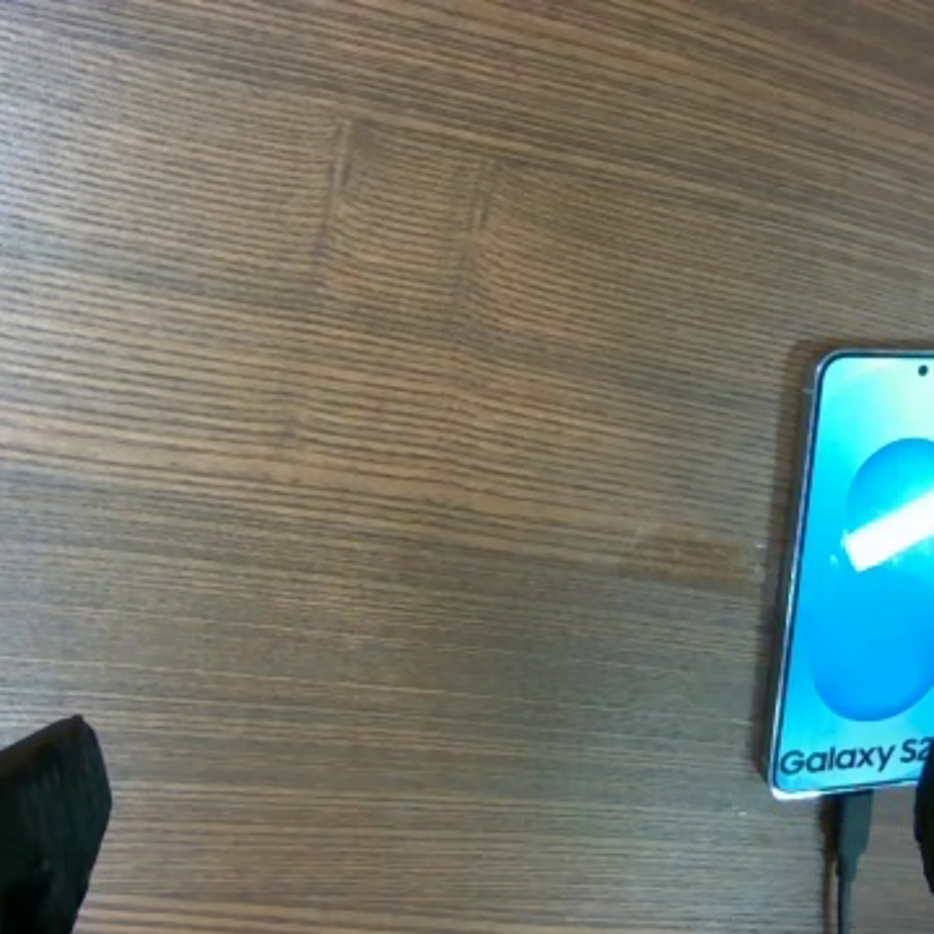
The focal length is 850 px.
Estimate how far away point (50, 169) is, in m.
0.194
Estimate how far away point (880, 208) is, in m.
0.243
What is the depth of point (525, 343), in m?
0.229
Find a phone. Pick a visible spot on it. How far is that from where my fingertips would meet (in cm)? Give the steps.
Where the fingertips would meet: at (517, 767), depth ≈ 9.5 cm
Phone: at (914, 406), depth ≈ 25.1 cm
Ahead = object depth - fingertip depth = 25.1 - 9.5 = 15.6 cm
Right of the fingertips ≈ 11.7 cm
Down from the fingertips ≈ -5.3 cm
Distance = √(ahead² + right² + down²) = √(15.6² + 11.7² + (-5.3)²) = 20.2 cm
